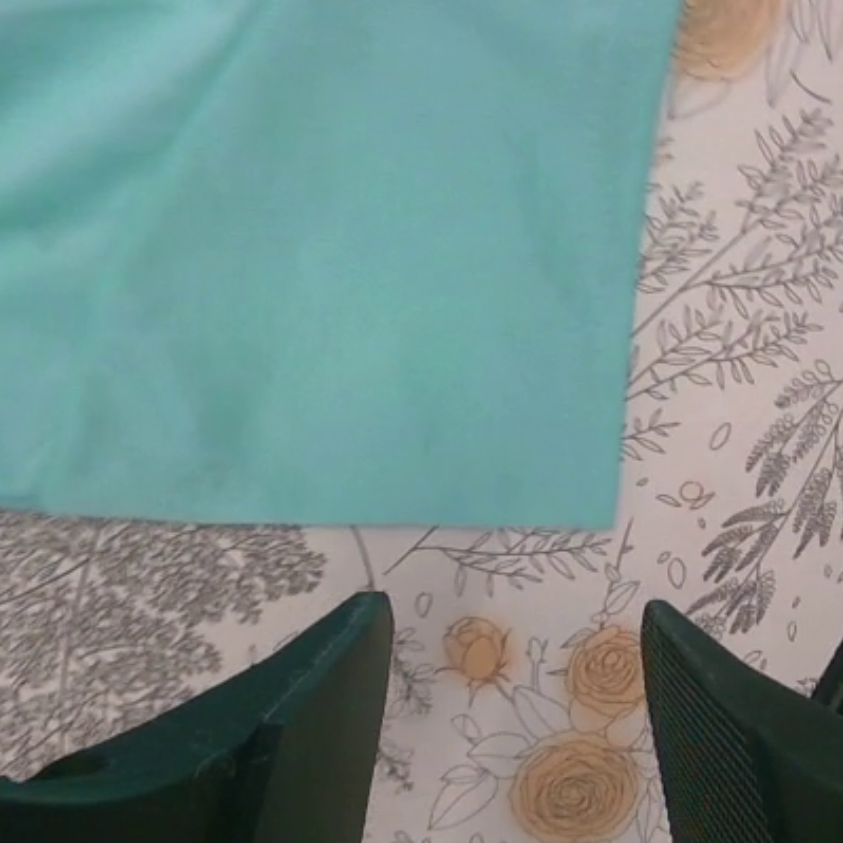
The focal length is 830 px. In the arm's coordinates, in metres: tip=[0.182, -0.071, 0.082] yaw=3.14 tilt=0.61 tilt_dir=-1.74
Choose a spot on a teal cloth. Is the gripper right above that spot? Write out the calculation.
Teal cloth: pixel (208, 258)
Where the gripper would land: (482, 506)
Gap right in the picture ≈ -0.064 m
Gap up in the picture ≈ 0.062 m
Picture right, in the arm's axes = (cos(yaw), sin(yaw)) = (cos(3.14), sin(3.14)) = (-1.000, 0.002)
Picture up, in the arm's axes = (-sin(yaw), cos(yaw)) = (-0.002, -1.000)
Move = gap right · picture right + gap up · picture up = -0.064 · (-1.000, 0.002) + 0.062 · (-0.002, -1.000) = (0.064, -0.062) m
New position = tip + move = (0.182, -0.071) + (0.064, -0.062) = (0.246, -0.133) m
Distance to move = √(0.064² + (-0.062)²) = 0.089 m
Lined up (within 0.02 m)? 0.089 ≥ 0.02, so no
